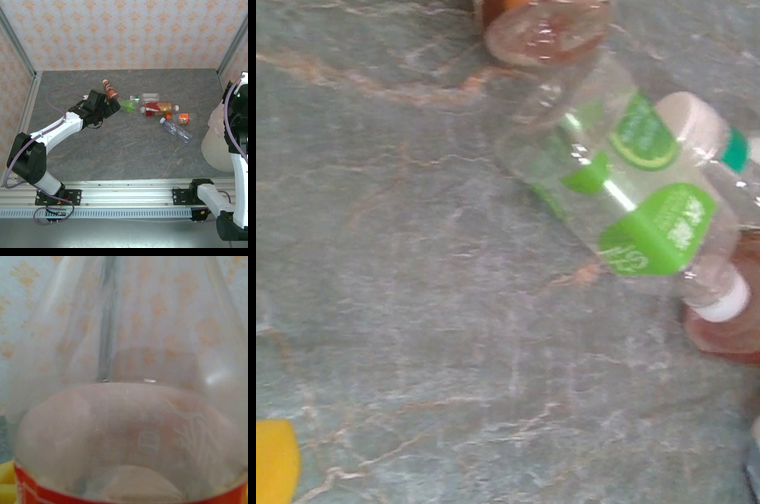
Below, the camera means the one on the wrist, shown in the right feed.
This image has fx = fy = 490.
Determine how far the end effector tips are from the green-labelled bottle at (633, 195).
135mm
